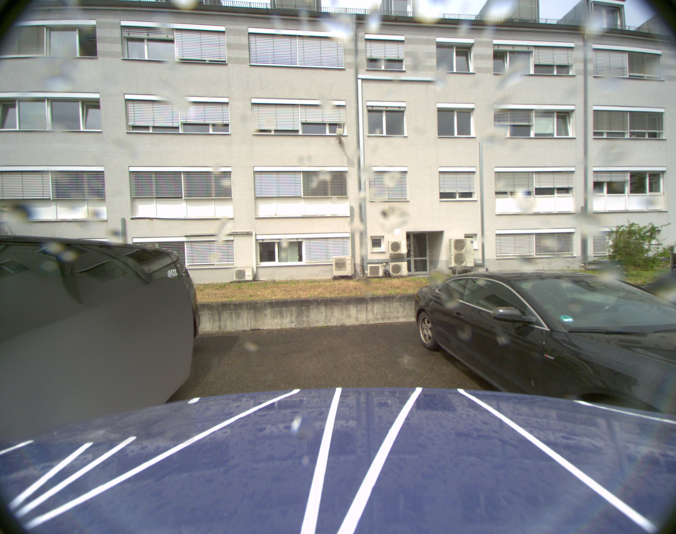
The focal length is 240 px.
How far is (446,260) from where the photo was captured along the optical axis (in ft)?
37.7

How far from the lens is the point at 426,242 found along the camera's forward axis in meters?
13.1

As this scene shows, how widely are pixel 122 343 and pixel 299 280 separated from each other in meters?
8.24

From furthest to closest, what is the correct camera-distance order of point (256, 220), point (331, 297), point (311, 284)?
point (256, 220) > point (311, 284) > point (331, 297)

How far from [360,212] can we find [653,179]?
1638 centimetres

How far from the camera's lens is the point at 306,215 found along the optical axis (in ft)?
36.0

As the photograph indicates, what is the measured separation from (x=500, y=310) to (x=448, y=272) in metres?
8.01

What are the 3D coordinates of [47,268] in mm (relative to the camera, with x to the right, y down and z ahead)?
(-2594, -6, 2113)

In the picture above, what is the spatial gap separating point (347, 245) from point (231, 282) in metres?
5.48

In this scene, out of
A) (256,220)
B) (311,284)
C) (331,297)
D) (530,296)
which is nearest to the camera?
(530,296)

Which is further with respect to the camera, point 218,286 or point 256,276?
point 256,276

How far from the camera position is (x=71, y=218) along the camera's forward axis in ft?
33.3

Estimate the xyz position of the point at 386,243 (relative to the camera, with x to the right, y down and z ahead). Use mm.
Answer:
(2204, -1232, 11201)

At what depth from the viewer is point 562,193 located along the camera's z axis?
1298 cm

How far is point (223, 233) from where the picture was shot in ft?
34.6

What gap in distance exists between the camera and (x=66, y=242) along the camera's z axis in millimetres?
10107

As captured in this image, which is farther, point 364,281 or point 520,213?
point 520,213

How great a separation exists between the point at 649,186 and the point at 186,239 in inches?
969

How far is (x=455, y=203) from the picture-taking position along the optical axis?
11411 mm

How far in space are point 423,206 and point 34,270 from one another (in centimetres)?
1177

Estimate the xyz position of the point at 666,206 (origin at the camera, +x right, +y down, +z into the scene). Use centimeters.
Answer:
(1712, -330, 1244)

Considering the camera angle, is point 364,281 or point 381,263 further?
point 381,263

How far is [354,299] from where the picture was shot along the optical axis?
6204mm
